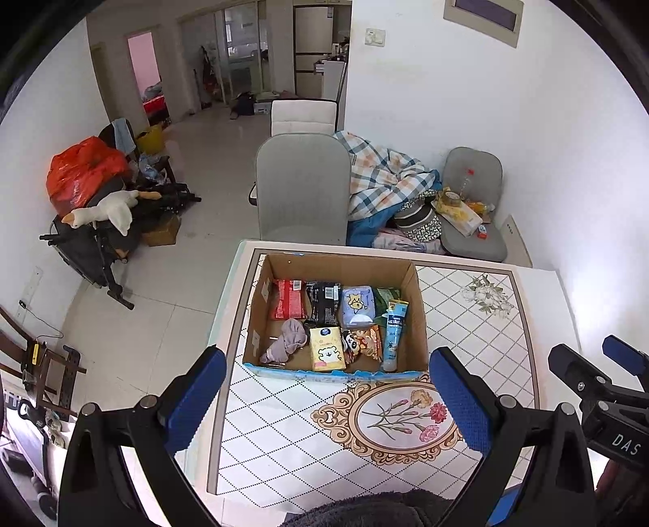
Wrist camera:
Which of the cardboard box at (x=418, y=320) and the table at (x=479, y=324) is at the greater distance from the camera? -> table
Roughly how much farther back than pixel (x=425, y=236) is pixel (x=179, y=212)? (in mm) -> 623
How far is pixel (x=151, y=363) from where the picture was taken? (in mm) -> 1125
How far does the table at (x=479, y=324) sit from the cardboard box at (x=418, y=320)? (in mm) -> 237
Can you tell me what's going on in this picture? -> Black robot grippers with blue pads reach toward a table with a floral-patterned cover, where an open box holds colourful packets, a tube and a greyish cloth item, with chairs and a cluttered room behind.
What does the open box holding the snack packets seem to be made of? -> It seems to be made of brown cardboard.
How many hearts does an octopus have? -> Three hearts
